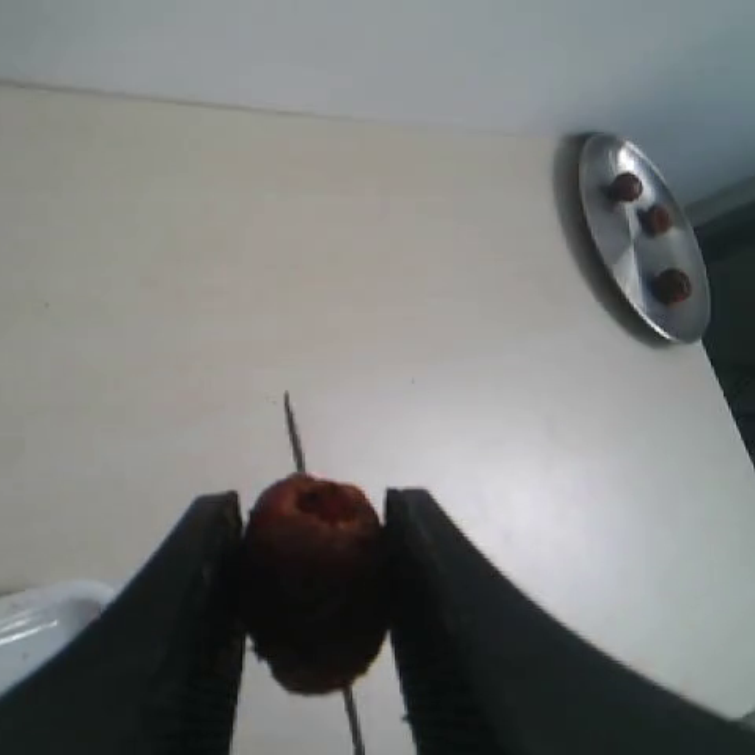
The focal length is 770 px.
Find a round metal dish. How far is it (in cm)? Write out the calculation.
Pixel: (636, 255)
Edge pixels: (592, 135), (695, 341)
Apparent size = √((695 − 592)² + (341 − 135)²) = 230 px
True size ≈ 20.6 cm
Depth = focal length × true size ÷ apparent size = 770 × 20.6 ÷ 230 = 69.0 cm
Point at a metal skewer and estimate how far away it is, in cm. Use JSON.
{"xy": [290, 416], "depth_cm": 38.7}
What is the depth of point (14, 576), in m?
0.279
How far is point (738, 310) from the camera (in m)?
2.437
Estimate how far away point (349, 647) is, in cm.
10.4
